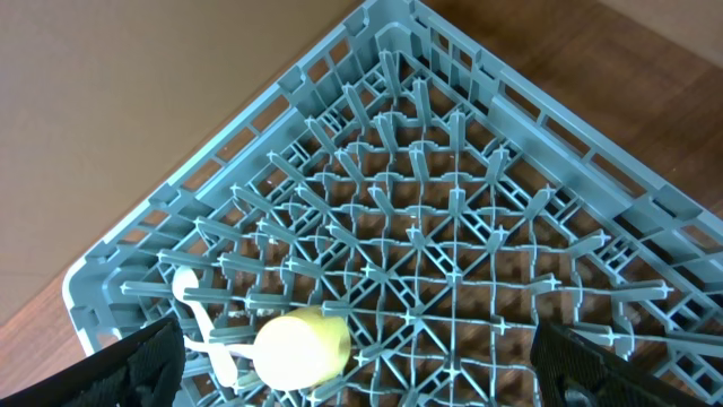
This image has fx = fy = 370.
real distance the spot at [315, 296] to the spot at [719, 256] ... 347 mm.
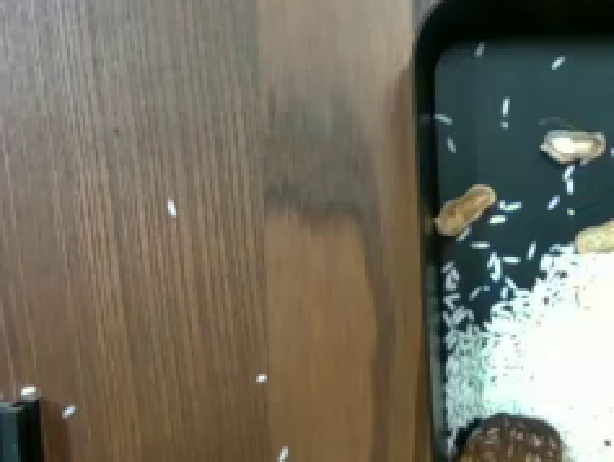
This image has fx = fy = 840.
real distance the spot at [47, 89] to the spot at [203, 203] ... 69 mm.
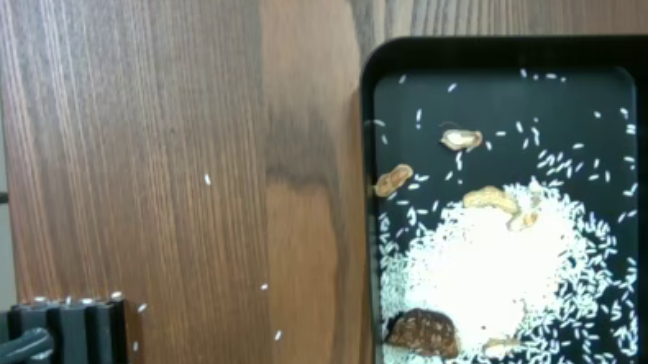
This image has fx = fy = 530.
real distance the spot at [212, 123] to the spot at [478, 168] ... 160 mm.
